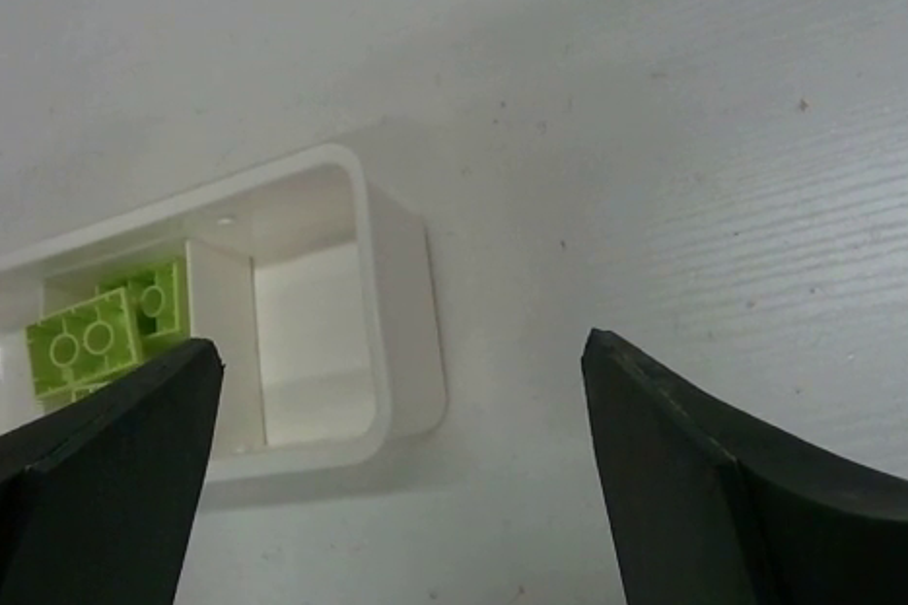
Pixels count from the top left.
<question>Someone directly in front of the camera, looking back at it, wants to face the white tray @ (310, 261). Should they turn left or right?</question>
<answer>right</answer>
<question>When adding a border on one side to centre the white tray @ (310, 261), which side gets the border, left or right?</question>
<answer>left</answer>
